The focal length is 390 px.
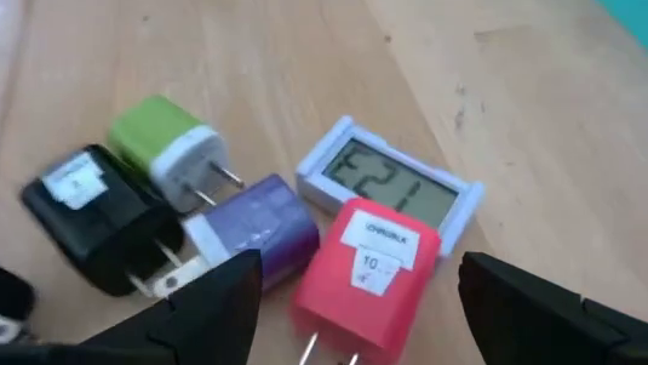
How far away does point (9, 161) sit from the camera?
6.49 inches

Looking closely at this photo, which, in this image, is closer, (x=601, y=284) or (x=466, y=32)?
(x=601, y=284)

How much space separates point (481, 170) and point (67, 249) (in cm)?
15.3

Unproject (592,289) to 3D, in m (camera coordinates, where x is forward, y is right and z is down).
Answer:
(0.138, 0.096, 0.038)

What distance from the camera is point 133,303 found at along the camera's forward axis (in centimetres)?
13.3

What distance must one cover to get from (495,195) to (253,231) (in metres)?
0.10

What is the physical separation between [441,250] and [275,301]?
59 mm

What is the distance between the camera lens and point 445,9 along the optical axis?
8.76 inches

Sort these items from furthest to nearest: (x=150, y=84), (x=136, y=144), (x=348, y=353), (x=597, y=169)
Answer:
(x=150, y=84), (x=597, y=169), (x=136, y=144), (x=348, y=353)

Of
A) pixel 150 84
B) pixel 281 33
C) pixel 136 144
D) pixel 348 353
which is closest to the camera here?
pixel 348 353

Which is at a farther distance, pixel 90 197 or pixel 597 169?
pixel 597 169

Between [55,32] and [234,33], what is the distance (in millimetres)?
97

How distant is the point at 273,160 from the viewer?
0.545 feet

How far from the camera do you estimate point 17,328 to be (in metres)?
0.11

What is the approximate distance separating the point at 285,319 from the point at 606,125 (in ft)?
0.54

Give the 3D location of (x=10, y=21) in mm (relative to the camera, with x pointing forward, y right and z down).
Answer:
(215, -172, -88)

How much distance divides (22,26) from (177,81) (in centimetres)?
10.2

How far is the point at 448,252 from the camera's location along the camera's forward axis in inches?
5.21

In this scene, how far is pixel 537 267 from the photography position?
0.465 ft

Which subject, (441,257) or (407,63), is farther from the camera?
(407,63)

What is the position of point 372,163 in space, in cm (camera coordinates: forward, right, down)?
(15.1, 1.8, -0.7)

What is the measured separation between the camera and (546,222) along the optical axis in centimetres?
15.2

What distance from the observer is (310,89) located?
7.44 inches
